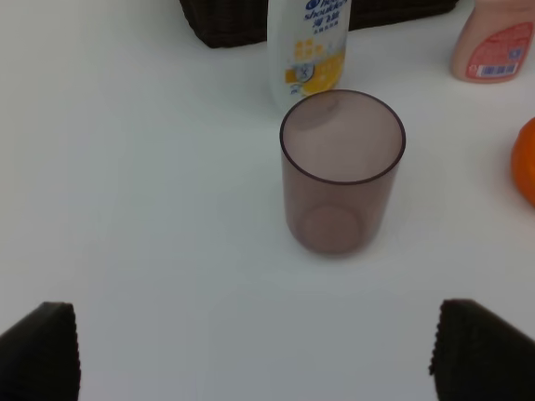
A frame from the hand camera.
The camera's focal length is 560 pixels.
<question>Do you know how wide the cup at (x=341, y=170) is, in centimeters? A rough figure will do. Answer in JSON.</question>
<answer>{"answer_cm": 7}</answer>
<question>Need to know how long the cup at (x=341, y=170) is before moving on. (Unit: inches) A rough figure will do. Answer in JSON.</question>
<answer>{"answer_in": 4}</answer>
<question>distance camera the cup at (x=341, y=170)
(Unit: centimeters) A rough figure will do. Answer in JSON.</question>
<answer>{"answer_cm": 37}</answer>
